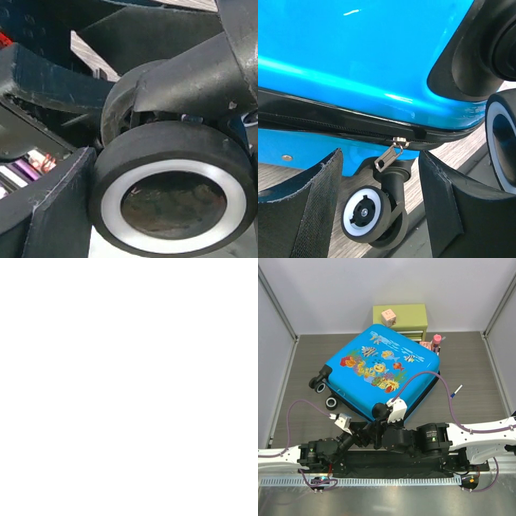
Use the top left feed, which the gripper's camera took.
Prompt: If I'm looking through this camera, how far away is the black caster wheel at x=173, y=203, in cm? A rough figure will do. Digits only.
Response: 13

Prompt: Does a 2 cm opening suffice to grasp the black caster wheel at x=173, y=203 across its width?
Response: nope

